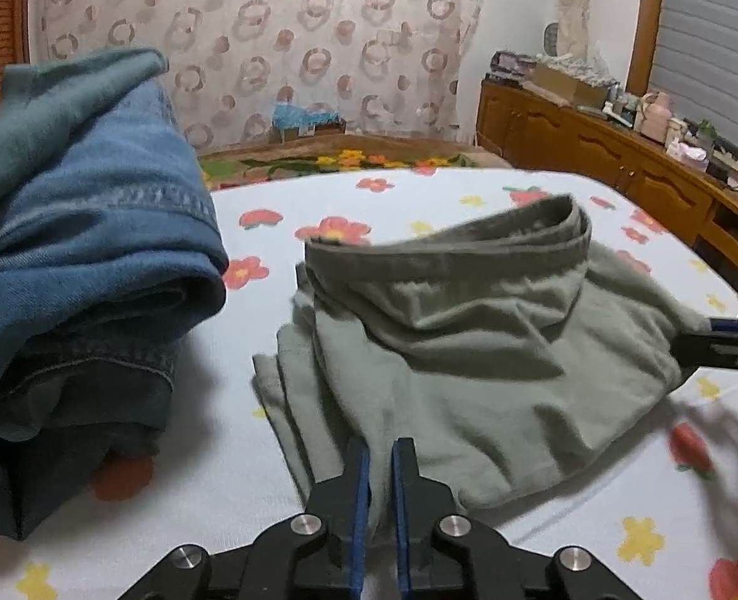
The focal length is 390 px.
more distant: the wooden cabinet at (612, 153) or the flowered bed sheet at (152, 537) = wooden cabinet
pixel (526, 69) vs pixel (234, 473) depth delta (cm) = 148
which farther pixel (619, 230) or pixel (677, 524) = pixel (619, 230)
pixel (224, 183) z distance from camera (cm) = 100
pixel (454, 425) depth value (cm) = 13
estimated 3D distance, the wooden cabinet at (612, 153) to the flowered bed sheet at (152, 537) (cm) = 167
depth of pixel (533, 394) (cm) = 14
